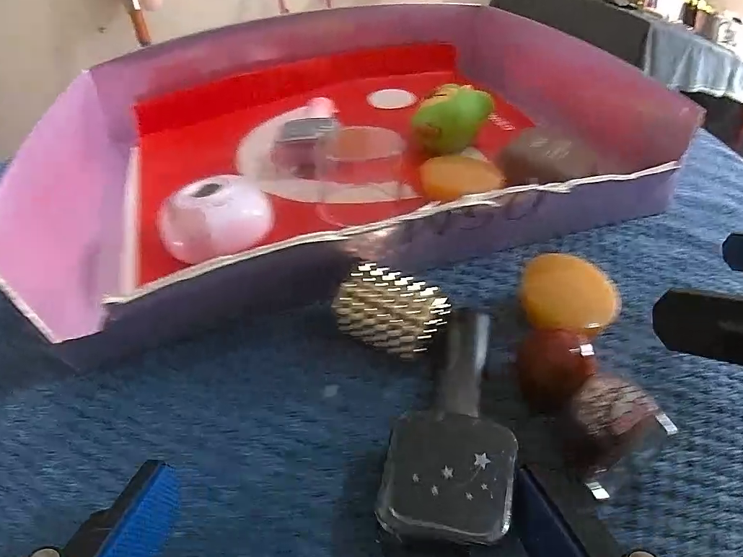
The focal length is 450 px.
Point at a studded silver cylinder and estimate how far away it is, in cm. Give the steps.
Pixel: (389, 309)
Edges: (337, 288), (439, 332)
Apparent span = sqrt((439 - 337)^2 + (332 - 288)^2) = 111 px
Actual span ≈ 3.5 cm
Distance from the camera = focal length * actual span / apparent span = 450 * 3.5 / 111 = 14.2 cm
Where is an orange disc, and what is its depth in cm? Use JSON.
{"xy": [567, 294], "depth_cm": 13.7}
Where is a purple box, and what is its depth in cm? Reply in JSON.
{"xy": [55, 260], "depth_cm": 15.1}
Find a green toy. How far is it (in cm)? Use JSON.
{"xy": [450, 115], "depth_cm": 20.6}
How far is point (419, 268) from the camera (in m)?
0.17
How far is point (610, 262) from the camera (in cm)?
17.0
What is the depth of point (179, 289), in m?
0.12
